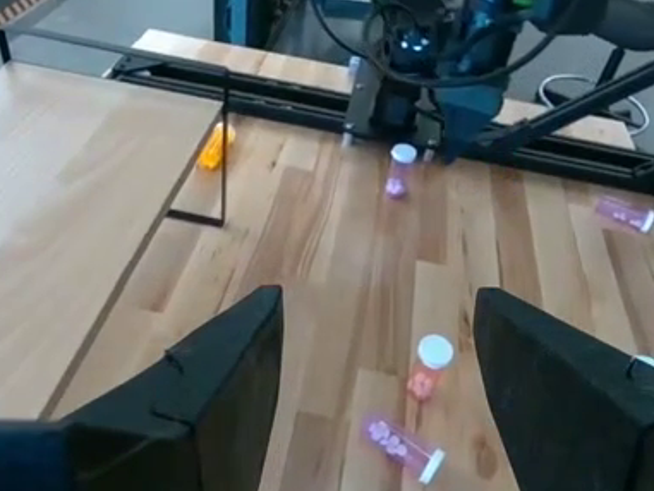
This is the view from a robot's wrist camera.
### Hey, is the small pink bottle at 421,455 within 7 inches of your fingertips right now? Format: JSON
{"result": false}

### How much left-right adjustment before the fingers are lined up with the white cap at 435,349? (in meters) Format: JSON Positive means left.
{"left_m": -0.064}

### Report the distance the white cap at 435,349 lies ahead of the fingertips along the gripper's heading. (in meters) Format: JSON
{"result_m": 0.276}

